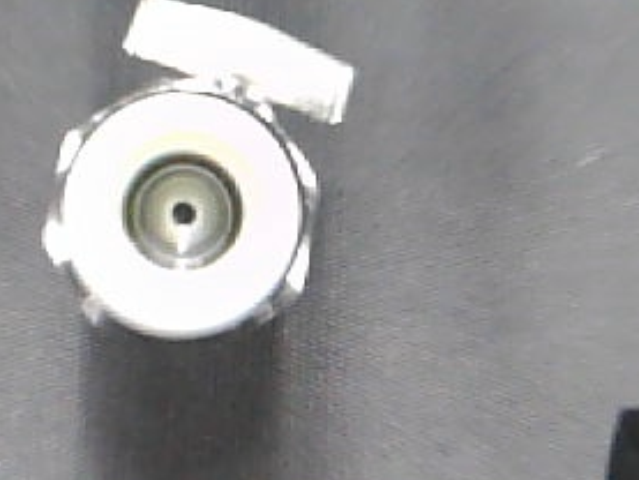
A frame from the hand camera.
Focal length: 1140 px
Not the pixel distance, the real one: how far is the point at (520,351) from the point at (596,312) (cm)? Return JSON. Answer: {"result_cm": 2.2}
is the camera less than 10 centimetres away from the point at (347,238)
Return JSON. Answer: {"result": false}
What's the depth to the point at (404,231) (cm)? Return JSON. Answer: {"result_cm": 30.1}
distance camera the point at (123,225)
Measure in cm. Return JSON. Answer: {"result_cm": 20.5}
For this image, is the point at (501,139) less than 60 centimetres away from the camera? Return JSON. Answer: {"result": true}
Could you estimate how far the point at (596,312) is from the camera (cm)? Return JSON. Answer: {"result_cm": 30.4}
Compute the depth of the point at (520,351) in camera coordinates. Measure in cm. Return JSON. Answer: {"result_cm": 30.3}
